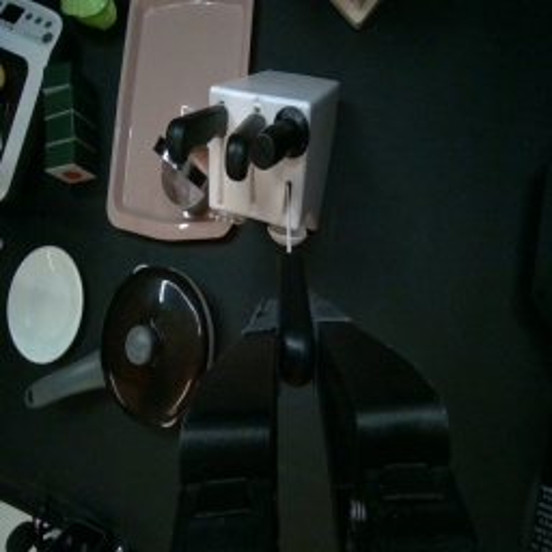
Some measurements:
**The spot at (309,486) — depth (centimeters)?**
Its depth is about 32.3 cm.

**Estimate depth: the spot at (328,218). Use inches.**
Close to 13.5 in.

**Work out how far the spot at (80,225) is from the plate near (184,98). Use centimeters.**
Around 17.0 cm, point to point.

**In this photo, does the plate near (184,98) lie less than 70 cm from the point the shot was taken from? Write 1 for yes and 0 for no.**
1

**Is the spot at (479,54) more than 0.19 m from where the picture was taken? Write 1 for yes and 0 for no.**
1

